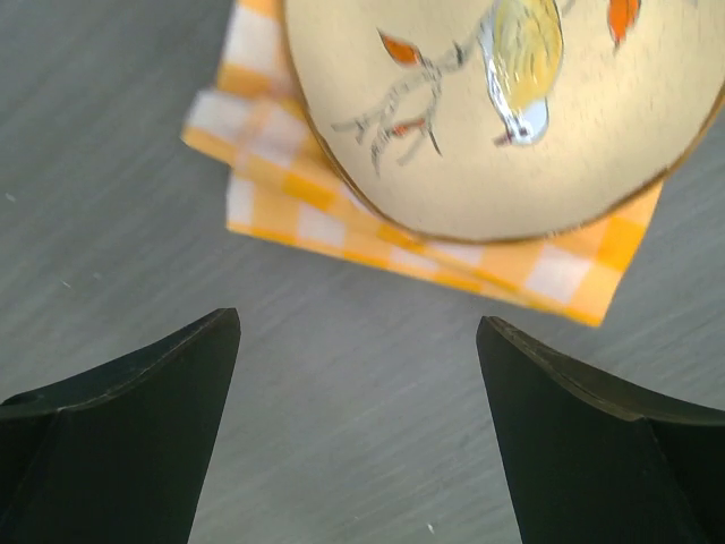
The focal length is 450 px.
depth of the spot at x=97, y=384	3.2 inches
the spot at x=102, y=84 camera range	9.3 inches
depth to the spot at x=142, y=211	10.1 inches
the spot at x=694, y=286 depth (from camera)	10.1 inches
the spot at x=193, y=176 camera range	9.8 inches
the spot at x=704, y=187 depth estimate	9.5 inches
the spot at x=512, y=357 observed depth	4.5 inches
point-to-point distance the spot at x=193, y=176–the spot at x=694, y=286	11.7 inches
